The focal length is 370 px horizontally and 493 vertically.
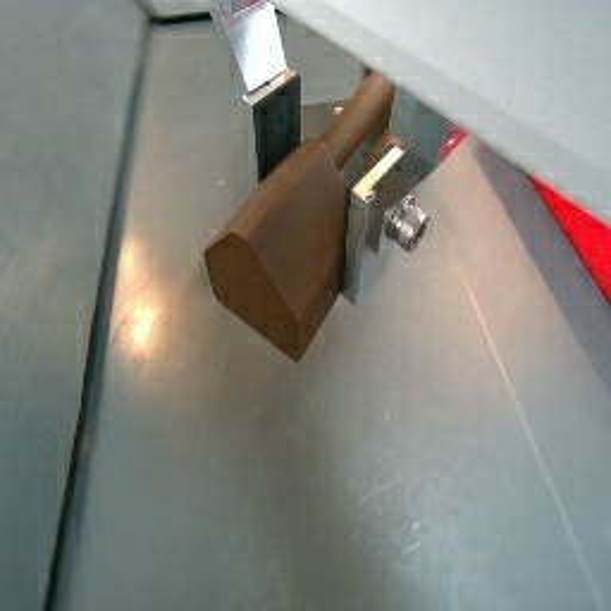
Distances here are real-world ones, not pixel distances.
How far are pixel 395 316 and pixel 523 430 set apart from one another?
0.288 ft

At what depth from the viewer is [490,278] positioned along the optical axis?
0.26m

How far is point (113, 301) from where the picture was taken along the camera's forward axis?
0.26m

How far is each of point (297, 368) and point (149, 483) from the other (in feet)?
0.31

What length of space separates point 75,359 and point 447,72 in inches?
8.81

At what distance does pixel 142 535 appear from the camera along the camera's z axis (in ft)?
0.61

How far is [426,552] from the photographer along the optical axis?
0.18m

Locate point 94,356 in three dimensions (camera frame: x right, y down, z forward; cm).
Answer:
(-13.0, 2.4, 23.5)

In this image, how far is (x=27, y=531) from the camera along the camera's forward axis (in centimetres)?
17.0

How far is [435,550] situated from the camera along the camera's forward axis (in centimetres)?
18.1

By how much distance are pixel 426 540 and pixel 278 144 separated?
156mm

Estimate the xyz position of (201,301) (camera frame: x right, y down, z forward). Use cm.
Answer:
(-6.6, -0.2, 25.3)

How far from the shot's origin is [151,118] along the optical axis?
1.170ft

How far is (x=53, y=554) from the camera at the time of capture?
0.574ft

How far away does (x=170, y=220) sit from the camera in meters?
0.29

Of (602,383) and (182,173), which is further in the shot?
(182,173)

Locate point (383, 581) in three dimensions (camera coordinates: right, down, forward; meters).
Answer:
(0.040, 0.098, 0.175)

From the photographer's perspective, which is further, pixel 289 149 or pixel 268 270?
pixel 289 149

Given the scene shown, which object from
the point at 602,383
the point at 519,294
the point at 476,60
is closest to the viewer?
the point at 476,60

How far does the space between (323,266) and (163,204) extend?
21.6 centimetres

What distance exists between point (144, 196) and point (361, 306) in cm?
18.9

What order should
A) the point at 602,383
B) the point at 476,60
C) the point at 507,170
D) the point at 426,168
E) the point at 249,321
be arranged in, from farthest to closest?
the point at 507,170 > the point at 602,383 > the point at 249,321 > the point at 426,168 > the point at 476,60

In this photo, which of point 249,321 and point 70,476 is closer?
point 249,321
